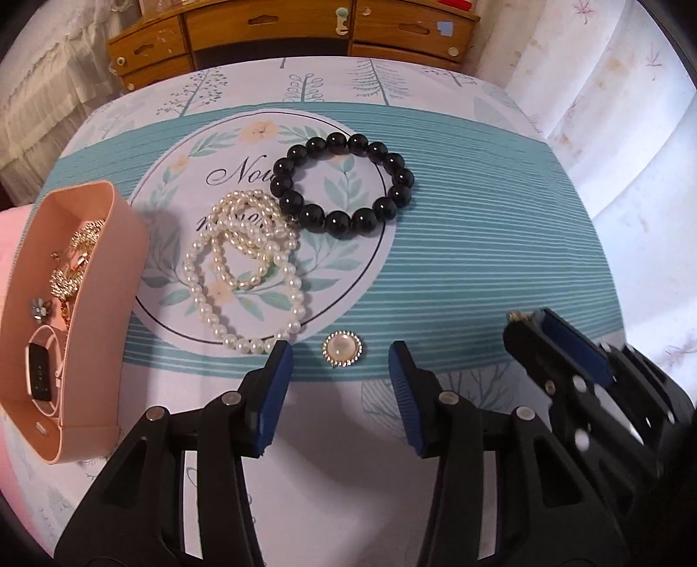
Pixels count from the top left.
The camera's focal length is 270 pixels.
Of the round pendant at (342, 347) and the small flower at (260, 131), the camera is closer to the round pendant.
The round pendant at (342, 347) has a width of 1.9 centimetres.
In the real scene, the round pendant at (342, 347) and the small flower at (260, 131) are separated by 18.0 centimetres, point to point.
